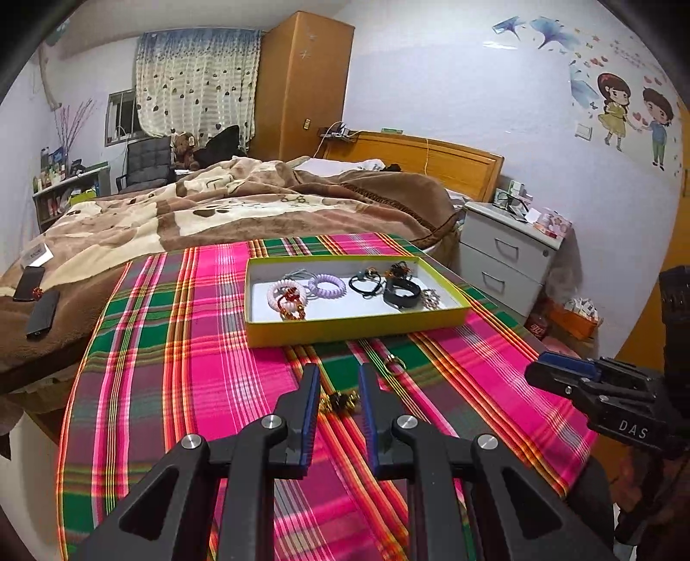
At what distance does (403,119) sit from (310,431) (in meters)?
1.944

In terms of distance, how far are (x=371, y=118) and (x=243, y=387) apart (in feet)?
6.907

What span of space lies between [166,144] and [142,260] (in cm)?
223.3

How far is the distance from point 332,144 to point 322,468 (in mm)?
2313

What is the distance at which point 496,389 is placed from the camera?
0.247 metres

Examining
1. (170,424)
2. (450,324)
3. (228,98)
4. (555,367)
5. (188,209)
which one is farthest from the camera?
(228,98)

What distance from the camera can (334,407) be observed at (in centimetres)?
21.2

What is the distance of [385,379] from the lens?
0.823 feet

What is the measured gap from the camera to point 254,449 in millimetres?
63

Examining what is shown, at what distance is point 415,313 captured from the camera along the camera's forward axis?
0.975ft

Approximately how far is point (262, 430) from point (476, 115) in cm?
169.0

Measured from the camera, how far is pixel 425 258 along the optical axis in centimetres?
53.2

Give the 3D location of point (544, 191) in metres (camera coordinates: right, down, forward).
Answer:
(1.010, -0.550, 0.954)

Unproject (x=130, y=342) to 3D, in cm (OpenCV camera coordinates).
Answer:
(-24.4, 4.7, 23.1)

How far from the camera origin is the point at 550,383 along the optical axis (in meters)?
0.131

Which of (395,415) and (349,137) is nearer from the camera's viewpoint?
(395,415)

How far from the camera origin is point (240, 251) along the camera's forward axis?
45.1 centimetres

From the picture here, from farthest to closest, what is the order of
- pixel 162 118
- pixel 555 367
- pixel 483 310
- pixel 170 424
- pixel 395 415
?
pixel 162 118 > pixel 483 310 > pixel 170 424 > pixel 555 367 > pixel 395 415

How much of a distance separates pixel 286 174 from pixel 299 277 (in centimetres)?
118.0

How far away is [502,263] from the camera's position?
33.86 inches

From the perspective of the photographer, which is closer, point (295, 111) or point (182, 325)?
point (182, 325)

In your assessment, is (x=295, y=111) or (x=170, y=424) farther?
(x=295, y=111)

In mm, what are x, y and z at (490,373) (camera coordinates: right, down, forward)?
(173, 83, 267)
